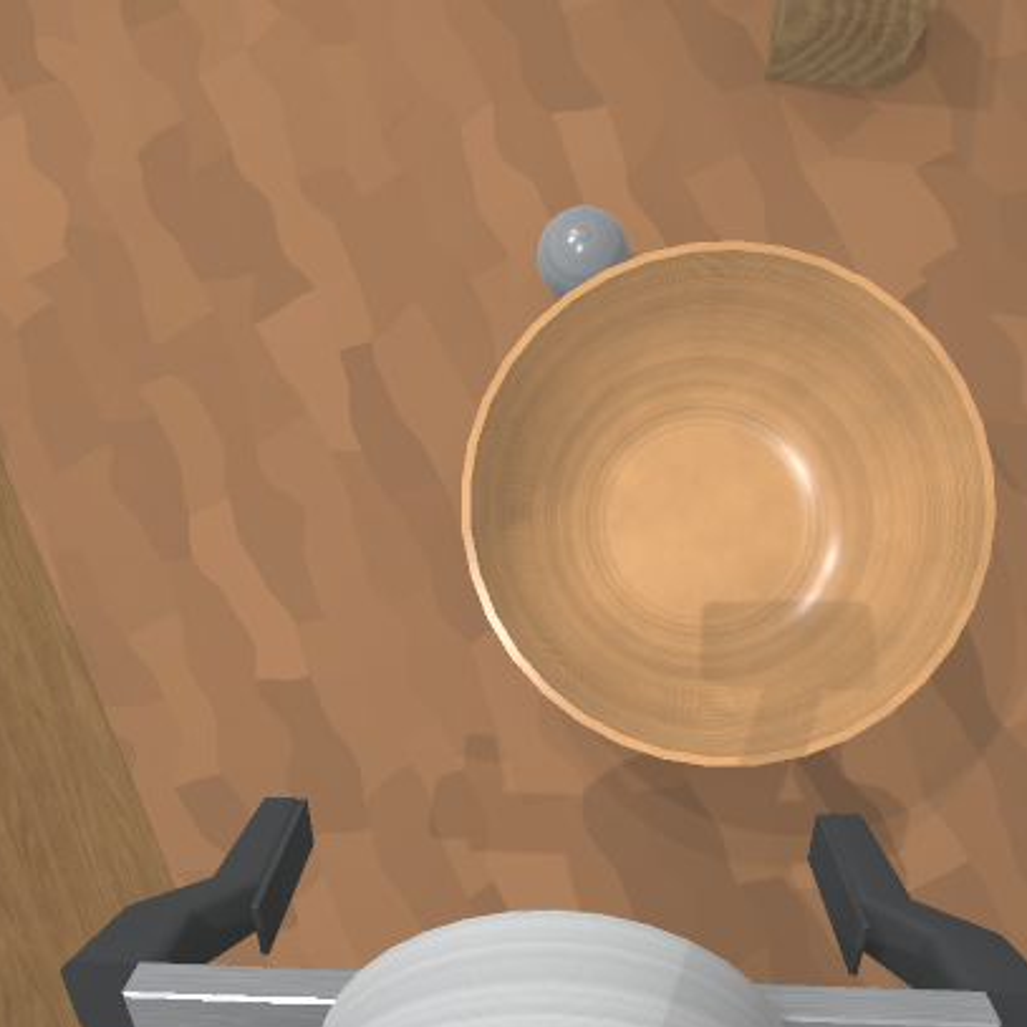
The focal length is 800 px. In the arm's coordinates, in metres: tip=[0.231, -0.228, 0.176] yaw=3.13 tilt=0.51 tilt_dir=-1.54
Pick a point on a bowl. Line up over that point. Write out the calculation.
Bowl: at (727, 503)
Where the gripper would land: (569, 739)
Error right in the picture ≈ 0.059 m
Error up in the picture ≈ 0.093 m
Picture right, in the arm's axes = (cos(yaw), sin(yaw)) = (cos(3.13), sin(3.13)) = (-1.000, 0.012)
Picture up, in the arm's axes = (-sin(yaw), cos(yaw)) = (-0.012, -1.000)
Move = error right · picture right + error up · picture up = 0.059 · (-1.000, 0.012) + 0.093 · (-0.012, -1.000) = (-0.060, -0.092) m
New position = tip + move = (0.231, -0.228) + (-0.060, -0.092) = (0.171, -0.320) m
Distance to move = √((-0.060)² + (-0.092)²) = 0.110 m
Lined up before the move (within 0.02 m)? 0.110 ≥ 0.02, so no
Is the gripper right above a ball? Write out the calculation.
Ball: at (579, 248)
Where the gripper would land: (569, 739)
Error right in the picture ≈ 0.000 m
Error up in the picture ≈ 0.177 m
Picture right, in the arm's axes = (cos(yaw), sin(yaw)) = (cos(3.13), sin(3.13)) = (-1.000, 0.012)
Picture up, in the arm's axes = (-sin(yaw), cos(yaw)) = (-0.012, -1.000)
Move = error right · picture right + error up · picture up = 0.000 · (-1.000, 0.012) + 0.177 · (-0.012, -1.000) = (-0.002, -0.177) m
New position = tip + move = (0.231, -0.228) + (-0.002, -0.177) = (0.229, -0.405) m
Distance to move = √((-0.002)² + (-0.177)²) = 0.177 m
Lined up (within 0.02 m)? 0.177 ≥ 0.02, so no
